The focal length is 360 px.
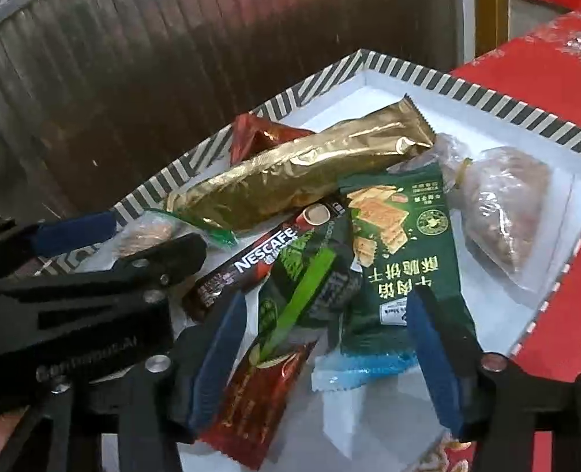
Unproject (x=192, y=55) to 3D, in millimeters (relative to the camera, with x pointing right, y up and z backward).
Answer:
(-119, 206, -365)

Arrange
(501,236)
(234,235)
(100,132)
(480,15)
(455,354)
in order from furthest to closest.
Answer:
1. (480,15)
2. (100,132)
3. (234,235)
4. (501,236)
5. (455,354)

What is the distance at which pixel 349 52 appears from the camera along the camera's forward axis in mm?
470

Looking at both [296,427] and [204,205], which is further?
[204,205]

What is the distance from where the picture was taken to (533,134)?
0.607 ft

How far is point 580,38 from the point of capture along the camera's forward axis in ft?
0.949

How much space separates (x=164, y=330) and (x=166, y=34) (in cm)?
35.4

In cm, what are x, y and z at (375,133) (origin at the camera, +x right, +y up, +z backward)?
(4.7, 5.6, -18.6)

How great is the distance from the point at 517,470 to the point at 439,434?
0.321 feet

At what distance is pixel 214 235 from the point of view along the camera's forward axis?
0.209 metres

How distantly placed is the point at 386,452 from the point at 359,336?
0.179 feet

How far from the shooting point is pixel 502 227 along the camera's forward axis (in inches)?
5.51

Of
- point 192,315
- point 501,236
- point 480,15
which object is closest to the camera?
point 501,236

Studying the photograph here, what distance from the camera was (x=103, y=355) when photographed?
0.090 metres

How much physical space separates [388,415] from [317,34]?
457 mm

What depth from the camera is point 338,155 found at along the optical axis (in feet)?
0.612

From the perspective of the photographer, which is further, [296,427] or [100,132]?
[100,132]

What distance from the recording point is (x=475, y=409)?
0.061 meters

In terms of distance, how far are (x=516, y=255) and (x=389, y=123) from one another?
0.099 m

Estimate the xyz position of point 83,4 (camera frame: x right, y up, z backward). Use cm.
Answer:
(-22.3, 22.9, -26.4)

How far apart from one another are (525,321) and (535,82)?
24.6cm

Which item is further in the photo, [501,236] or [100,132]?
[100,132]

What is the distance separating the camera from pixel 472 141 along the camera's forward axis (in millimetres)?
220
